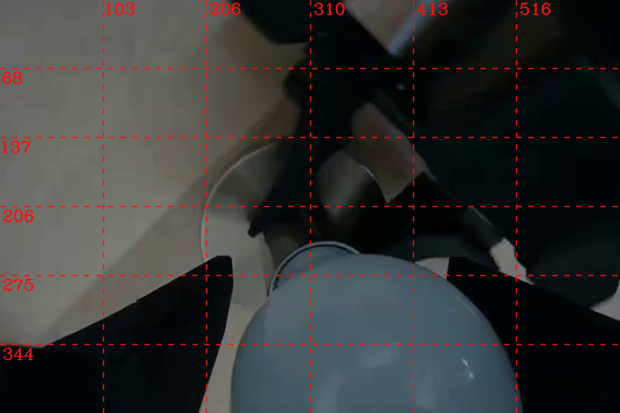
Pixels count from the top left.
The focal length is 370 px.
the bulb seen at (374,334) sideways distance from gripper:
right by 0.1 in
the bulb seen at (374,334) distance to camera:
2.6 in
